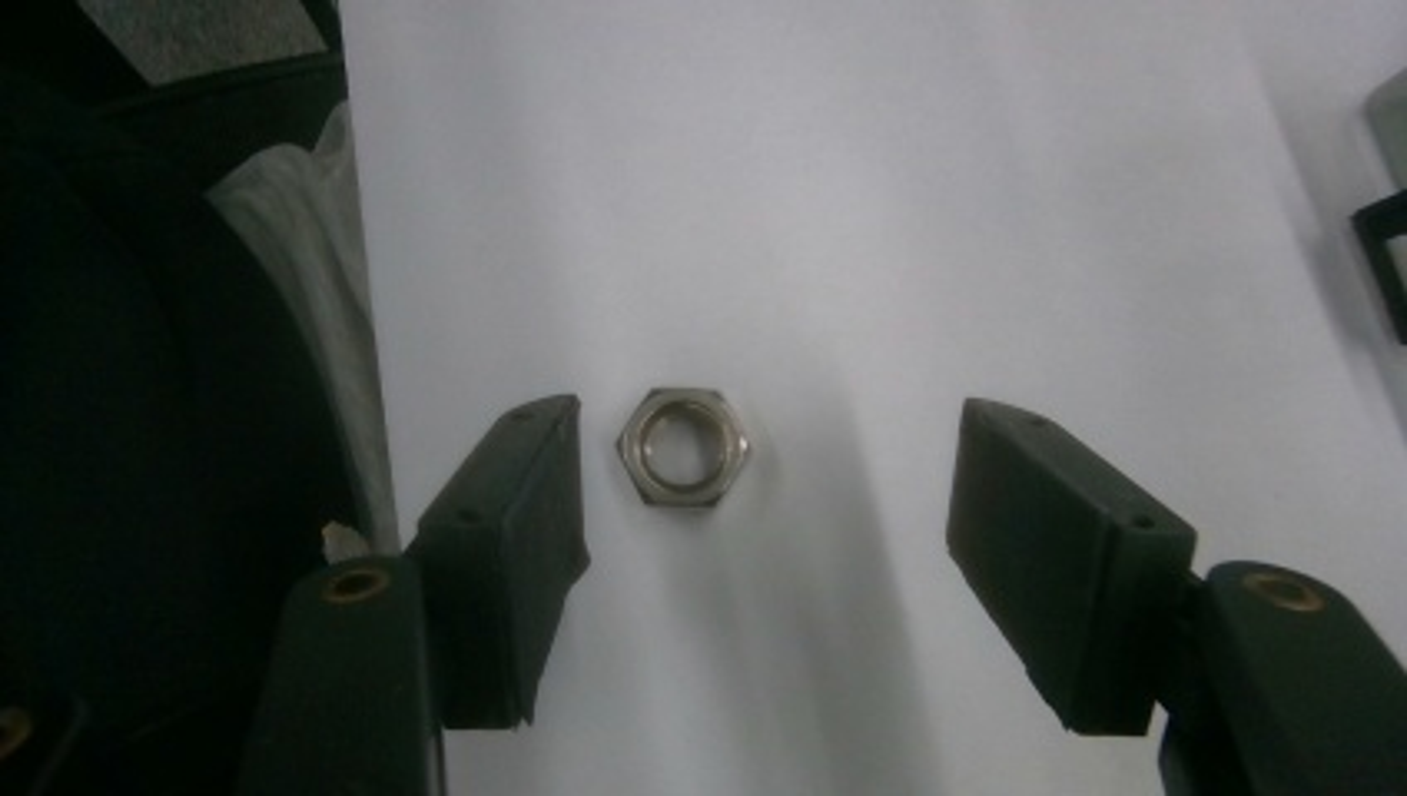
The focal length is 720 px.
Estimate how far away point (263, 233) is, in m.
0.22
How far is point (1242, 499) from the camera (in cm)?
13.1
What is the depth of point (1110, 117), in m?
0.14
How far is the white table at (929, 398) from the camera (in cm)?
13.5
